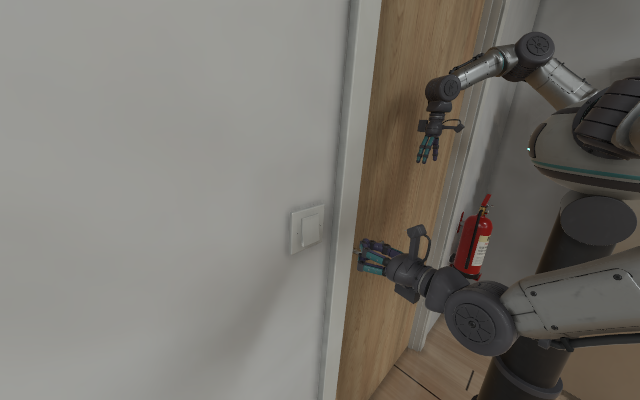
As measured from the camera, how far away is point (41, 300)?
22.9cm

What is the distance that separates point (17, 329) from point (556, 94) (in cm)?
98.7

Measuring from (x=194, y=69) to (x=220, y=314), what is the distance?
346 millimetres

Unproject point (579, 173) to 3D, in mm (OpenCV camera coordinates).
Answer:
(443, -45, 413)

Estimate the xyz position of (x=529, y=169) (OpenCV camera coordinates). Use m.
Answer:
(1.544, -0.225, 1.781)

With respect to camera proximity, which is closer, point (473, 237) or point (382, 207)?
point (382, 207)

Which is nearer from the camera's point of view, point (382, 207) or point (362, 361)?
point (382, 207)

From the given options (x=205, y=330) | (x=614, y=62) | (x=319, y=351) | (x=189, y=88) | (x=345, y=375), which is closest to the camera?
(x=189, y=88)

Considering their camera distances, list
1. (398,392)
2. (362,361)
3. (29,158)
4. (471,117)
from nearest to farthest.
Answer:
(29,158)
(362,361)
(471,117)
(398,392)

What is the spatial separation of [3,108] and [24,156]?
37mm

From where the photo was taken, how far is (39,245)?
0.219 m

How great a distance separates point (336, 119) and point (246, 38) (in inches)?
8.12

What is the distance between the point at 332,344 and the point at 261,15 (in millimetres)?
708

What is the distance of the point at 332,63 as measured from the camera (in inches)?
16.45

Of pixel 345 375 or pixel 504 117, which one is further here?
pixel 504 117

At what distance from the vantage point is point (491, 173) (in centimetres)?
194.1

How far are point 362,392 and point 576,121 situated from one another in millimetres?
1318

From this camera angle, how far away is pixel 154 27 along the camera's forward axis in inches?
9.36

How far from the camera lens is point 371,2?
418 mm

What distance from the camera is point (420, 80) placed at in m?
0.781

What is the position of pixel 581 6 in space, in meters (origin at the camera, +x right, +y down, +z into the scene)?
(1.602, -1.186, 1.480)

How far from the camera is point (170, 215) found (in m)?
0.292

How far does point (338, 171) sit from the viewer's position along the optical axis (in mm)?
494
